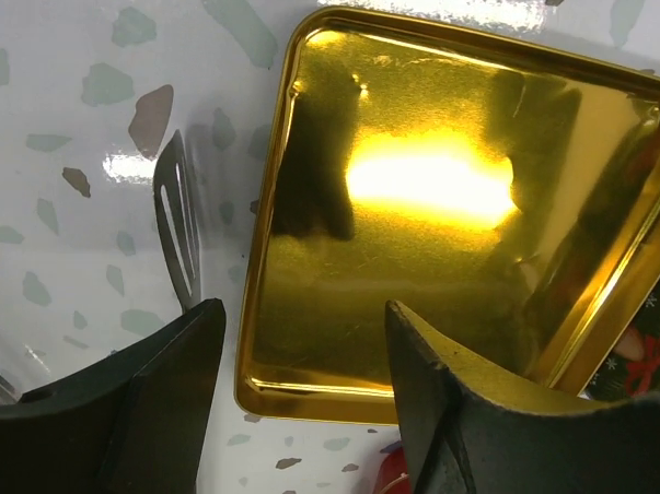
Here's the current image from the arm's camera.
Could you estimate how far the gold tray at column 469, row 176 is from the fingertips of the gripper? Measure in mm.
83
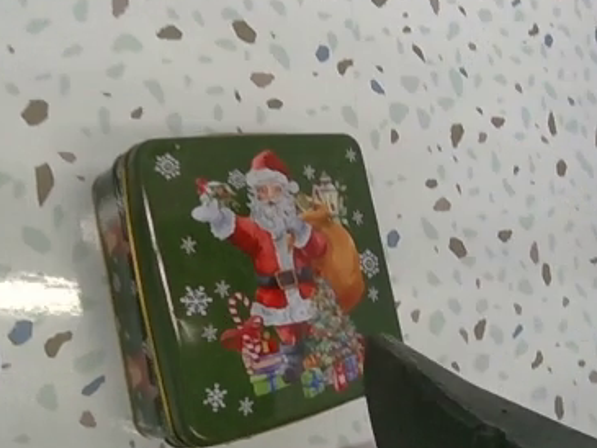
Could you estimate how far the green tin at column 242, row 246 is from the fingertips of the gripper? Measure in mm.
218
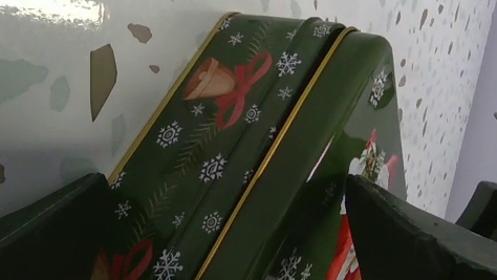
Could you estimate how far the green tin at column 225, row 264 is from the fingertips of the gripper? Measure in mm.
36
